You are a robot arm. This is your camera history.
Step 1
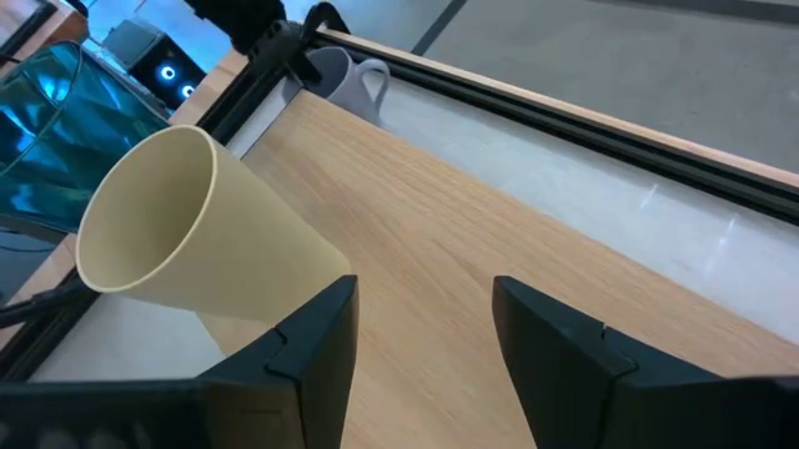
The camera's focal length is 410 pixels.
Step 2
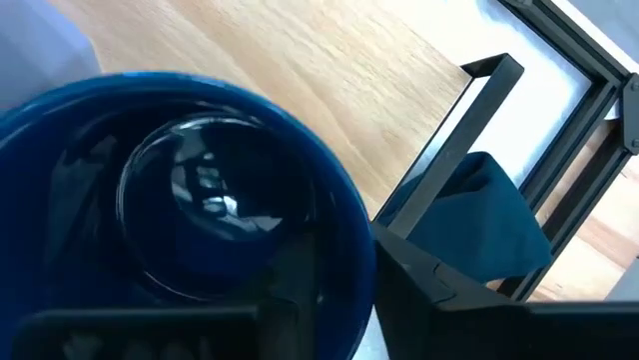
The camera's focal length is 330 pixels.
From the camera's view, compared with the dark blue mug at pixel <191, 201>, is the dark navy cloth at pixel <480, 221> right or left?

right

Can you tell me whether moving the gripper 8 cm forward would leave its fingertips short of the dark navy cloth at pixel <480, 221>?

Yes

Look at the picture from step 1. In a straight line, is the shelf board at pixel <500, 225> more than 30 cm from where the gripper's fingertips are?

No

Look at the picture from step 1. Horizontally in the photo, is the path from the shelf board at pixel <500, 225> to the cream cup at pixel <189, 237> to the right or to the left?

left

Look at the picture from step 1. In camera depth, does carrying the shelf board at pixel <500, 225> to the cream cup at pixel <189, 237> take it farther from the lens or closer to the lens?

closer

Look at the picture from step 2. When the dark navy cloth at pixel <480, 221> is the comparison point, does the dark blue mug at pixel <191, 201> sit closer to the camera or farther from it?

closer

